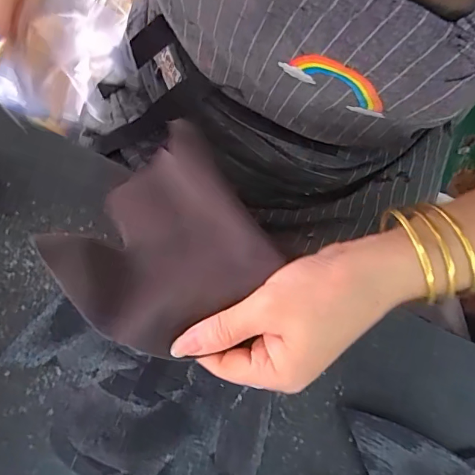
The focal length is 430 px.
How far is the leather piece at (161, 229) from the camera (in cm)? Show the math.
Edge pixels: (77, 311), (230, 189)
Real span ≈ 12.0 cm
Apparent span = √((230 - 77)² + (311 - 189)²) = 196 px
Distance from the camera = focal length · real span / apparent span = 430 · 12.0 / 196 = 26.3 cm
